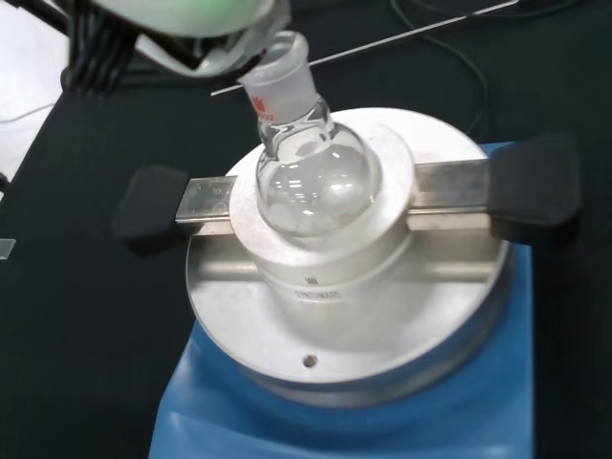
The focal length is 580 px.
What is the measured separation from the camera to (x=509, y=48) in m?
0.42

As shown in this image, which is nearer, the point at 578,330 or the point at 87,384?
the point at 578,330

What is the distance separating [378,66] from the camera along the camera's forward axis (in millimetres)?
449

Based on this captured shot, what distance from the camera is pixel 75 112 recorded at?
0.52 m

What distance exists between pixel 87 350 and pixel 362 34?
31.5 cm

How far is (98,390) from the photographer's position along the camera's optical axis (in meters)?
0.35

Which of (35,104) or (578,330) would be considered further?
(35,104)

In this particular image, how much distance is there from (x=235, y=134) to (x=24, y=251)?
179mm

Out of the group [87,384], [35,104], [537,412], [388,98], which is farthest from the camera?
[35,104]

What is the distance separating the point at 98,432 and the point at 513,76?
1.142 feet

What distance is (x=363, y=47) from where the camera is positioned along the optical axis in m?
0.47

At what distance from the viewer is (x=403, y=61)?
444 millimetres

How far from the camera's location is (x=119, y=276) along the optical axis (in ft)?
1.31

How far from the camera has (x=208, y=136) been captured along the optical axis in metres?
0.46

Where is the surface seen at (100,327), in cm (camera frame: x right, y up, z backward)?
(-13.4, -6.3, -37.8)

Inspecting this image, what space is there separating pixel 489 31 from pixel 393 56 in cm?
7.2

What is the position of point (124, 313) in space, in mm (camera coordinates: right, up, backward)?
(-119, -54, -379)

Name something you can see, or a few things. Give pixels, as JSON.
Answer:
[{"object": "clear round-bottomed flask", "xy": [312, 176]}, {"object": "round silver plate", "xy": [344, 335]}]
